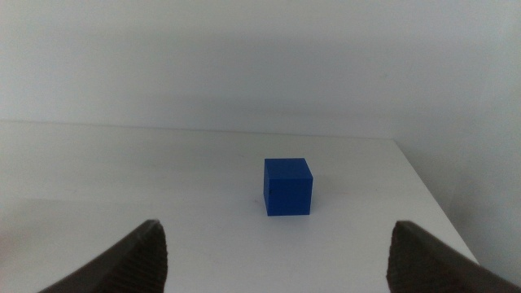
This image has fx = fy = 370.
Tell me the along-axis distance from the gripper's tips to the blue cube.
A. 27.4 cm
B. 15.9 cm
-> A.
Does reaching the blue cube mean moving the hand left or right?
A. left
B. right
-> B.
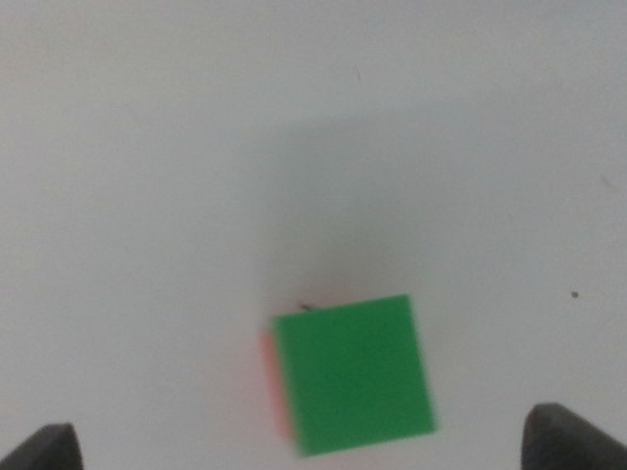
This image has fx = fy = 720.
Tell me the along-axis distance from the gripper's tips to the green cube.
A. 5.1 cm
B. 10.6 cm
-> B.
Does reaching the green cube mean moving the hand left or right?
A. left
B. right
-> B.
